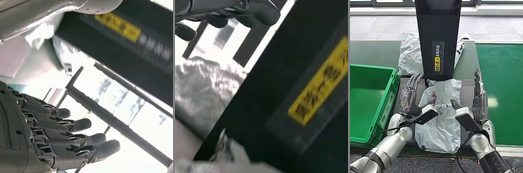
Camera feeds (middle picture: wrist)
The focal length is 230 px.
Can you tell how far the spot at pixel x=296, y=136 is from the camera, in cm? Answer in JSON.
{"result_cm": 25.3}

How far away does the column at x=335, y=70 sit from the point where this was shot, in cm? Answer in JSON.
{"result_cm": 23.9}

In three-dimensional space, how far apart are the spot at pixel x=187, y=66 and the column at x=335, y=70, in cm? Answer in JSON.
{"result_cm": 30.4}

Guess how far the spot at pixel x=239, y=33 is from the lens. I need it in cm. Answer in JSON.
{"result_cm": 285.9}

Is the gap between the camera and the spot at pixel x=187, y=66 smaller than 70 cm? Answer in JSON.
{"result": true}

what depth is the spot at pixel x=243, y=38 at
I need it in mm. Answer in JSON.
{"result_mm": 2860}

